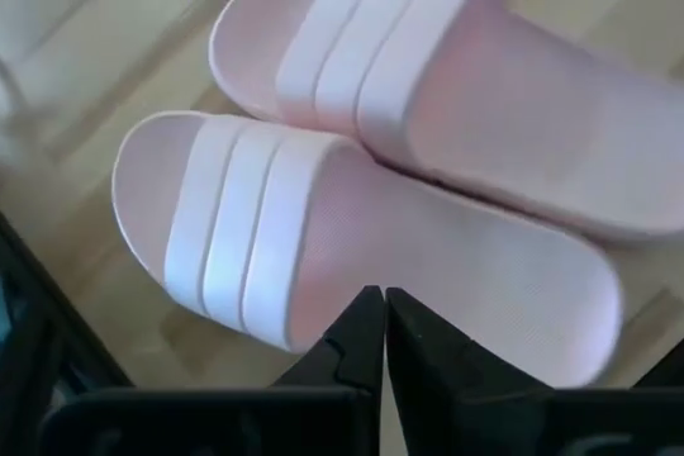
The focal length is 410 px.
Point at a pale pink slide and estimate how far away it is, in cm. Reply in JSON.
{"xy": [270, 222], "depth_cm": 17.0}
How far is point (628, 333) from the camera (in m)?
0.21
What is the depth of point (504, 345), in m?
0.19
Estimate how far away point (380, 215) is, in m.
0.19
